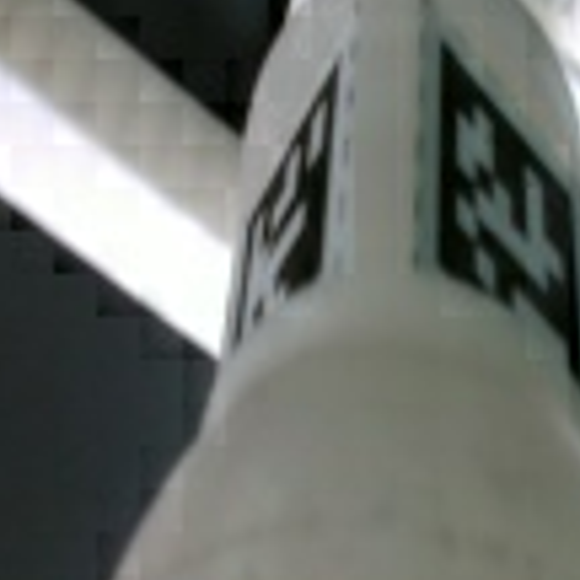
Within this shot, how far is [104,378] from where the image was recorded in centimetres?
26.8

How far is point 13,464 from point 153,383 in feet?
0.179

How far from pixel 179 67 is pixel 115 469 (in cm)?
8.8

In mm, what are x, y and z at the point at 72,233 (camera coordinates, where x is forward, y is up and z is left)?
(213, 8, 54)

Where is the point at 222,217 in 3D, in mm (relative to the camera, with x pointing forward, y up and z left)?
(213, 10, 17)

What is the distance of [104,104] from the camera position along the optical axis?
0.695 feet

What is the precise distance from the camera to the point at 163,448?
0.274m

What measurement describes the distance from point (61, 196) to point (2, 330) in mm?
68

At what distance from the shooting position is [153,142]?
21.3cm

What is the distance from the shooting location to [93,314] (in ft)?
0.852

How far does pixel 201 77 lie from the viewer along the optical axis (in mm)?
229

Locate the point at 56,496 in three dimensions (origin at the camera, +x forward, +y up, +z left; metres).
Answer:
(0.287, -0.039, 0.078)

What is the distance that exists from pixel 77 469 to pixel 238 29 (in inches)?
4.27

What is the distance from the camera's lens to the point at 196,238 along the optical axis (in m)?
0.210

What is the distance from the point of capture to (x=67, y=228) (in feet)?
0.699

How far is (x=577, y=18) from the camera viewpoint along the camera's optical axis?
0.187 meters
